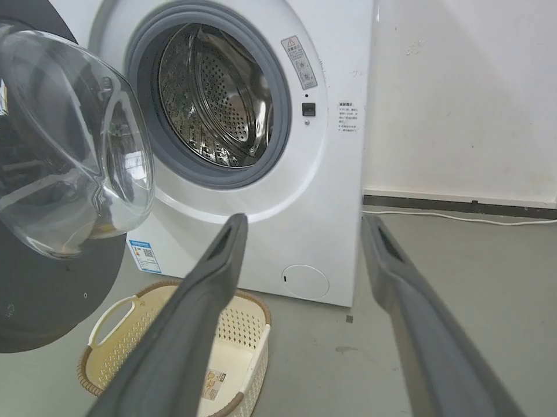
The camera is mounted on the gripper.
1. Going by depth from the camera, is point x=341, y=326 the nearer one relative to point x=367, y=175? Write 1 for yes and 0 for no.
1
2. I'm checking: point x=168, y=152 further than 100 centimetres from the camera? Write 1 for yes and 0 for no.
0
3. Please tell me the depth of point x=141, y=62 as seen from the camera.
53.8 centimetres.
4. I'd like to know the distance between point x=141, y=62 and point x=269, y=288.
55.5 centimetres.
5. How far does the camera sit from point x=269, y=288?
71.1 centimetres.
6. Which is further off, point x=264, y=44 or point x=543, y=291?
Point x=543, y=291.
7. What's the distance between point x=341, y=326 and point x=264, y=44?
60.4 centimetres.
